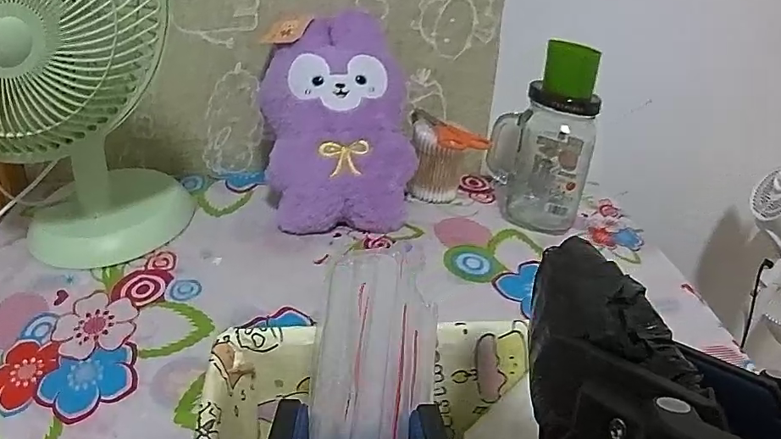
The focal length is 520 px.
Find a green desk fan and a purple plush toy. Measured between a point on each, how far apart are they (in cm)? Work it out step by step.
Green desk fan: at (34, 0), depth ≈ 24.9 cm
Purple plush toy: at (330, 96), depth ≈ 43.8 cm
Gap in the image plane ≈ 18.3 cm
Depth gap = 43.8 − 24.9 = 18.9 cm
Straight-line distance = √(gap in the image plane² + depth gap²) = √(18.3² + 18.9²) = 26.3 cm
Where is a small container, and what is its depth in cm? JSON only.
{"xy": [542, 149], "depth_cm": 45.3}
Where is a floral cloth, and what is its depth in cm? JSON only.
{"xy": [39, 409], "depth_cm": 28.5}
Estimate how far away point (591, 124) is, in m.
0.436
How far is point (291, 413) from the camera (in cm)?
11.2
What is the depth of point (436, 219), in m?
0.499
